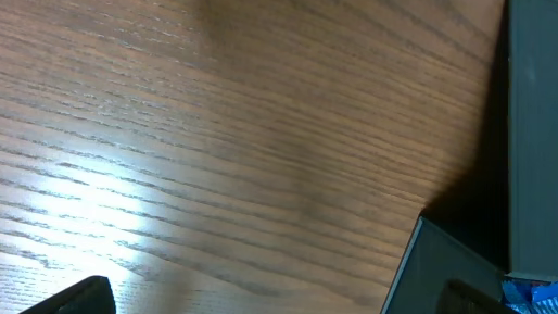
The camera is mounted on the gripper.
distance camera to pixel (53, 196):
0.202 m
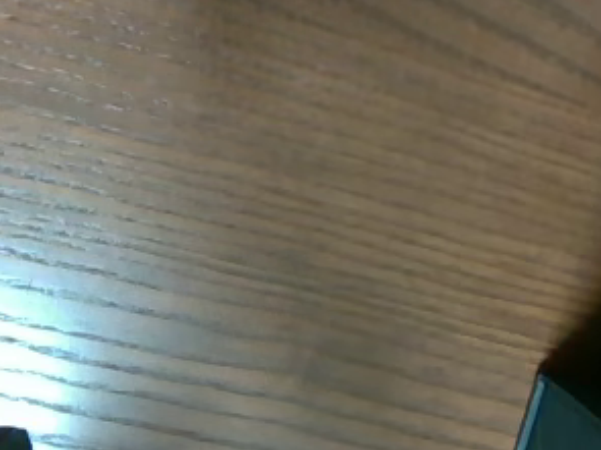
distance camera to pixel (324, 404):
0.249 m
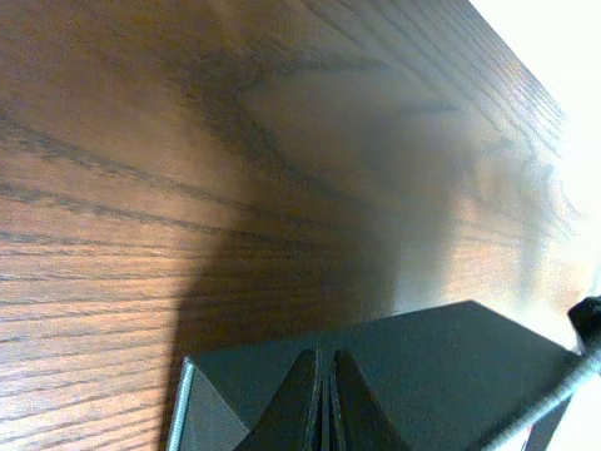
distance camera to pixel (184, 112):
0.141 m
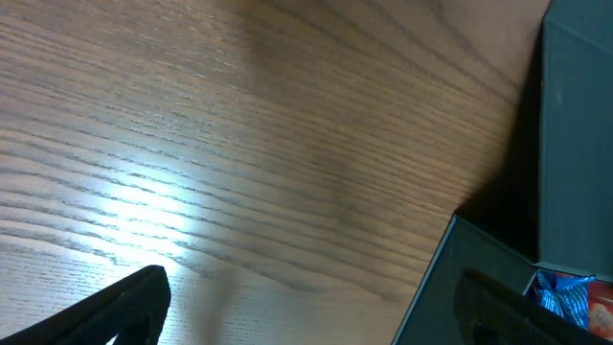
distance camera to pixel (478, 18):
0.222 m
